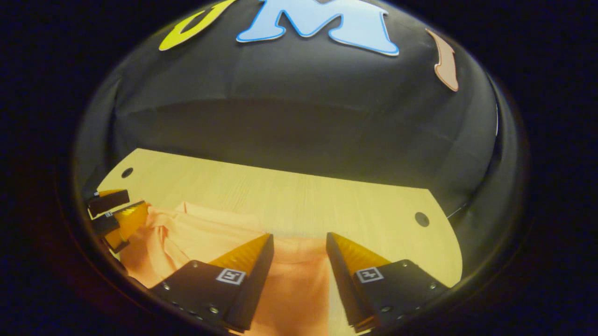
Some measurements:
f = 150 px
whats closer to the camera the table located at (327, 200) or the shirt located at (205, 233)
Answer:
The shirt, by the look of it.
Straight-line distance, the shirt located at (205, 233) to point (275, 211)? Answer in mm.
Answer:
I'd say 126 mm.
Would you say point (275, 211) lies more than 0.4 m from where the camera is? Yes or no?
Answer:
no
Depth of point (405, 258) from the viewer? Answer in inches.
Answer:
Roughly 6.7 in.
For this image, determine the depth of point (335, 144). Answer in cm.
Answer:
Looks like 31.5 cm.
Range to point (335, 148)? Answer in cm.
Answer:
The camera is 32.1 cm from point (335, 148).
